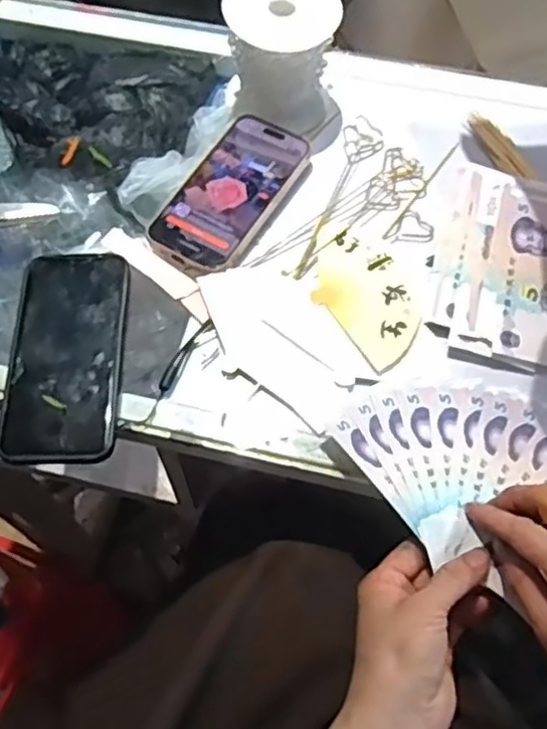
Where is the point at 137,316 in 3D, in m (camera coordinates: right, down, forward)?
(-0.098, -0.035, 0.495)

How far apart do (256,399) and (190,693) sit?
0.21m

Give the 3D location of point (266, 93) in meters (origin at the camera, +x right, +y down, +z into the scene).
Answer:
(-0.005, -0.219, 0.558)

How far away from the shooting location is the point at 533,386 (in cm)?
47.3

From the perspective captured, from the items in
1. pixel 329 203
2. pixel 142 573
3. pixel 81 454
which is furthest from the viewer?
pixel 142 573

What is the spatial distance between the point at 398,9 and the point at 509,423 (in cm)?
90.3

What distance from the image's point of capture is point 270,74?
544mm

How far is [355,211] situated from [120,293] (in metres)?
0.19

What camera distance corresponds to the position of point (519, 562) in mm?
387

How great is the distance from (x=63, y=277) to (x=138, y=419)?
0.12 meters

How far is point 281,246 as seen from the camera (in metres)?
0.53

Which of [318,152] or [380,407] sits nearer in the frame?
[380,407]

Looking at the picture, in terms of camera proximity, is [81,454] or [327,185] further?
[327,185]

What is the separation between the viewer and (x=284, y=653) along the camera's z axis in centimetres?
48.4

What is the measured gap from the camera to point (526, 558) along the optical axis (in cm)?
37.8

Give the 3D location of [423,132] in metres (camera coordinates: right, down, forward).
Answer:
(0.127, -0.196, 0.583)

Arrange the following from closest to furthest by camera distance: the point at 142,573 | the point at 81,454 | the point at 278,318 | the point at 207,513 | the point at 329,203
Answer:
the point at 81,454
the point at 278,318
the point at 329,203
the point at 207,513
the point at 142,573

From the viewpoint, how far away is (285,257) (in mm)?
522

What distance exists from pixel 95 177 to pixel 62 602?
0.73m

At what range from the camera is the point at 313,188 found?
557 millimetres

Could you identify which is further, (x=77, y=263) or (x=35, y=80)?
(x=35, y=80)

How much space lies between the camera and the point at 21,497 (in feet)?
3.42

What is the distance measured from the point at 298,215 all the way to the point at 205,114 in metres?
0.17
